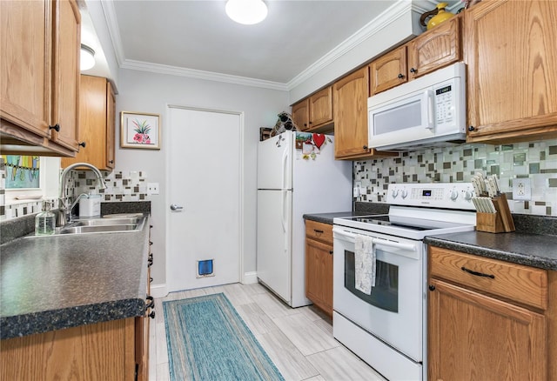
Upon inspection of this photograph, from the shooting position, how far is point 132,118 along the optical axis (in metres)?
2.95

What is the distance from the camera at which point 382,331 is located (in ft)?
5.82

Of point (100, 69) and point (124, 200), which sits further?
point (124, 200)

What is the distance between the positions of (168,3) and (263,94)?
64.0 inches

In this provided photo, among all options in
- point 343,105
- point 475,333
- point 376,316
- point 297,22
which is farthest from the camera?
point 343,105

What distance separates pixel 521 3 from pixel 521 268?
1277mm

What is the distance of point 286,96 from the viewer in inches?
144

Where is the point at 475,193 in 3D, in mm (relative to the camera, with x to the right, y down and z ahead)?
(1169, 18, 1748)

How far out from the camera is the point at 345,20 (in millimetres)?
2209

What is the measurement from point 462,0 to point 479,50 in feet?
1.24

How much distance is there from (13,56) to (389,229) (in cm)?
174

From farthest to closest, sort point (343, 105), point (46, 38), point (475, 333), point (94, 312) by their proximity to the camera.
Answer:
point (343, 105) → point (475, 333) → point (46, 38) → point (94, 312)

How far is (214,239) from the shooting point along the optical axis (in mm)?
3346

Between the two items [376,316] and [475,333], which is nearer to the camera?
[475,333]

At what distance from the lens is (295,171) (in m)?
2.71

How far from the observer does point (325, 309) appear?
2.44m

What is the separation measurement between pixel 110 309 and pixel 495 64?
2.00 meters

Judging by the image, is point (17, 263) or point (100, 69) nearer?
point (17, 263)

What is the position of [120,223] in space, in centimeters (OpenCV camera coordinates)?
(-127, 27, 238)

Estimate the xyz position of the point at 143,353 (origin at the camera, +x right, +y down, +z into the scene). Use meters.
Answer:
(-0.38, 0.45, 0.82)

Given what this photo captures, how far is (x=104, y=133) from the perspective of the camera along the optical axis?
8.00 feet

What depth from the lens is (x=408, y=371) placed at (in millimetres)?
1606

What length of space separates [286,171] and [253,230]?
1.04 metres
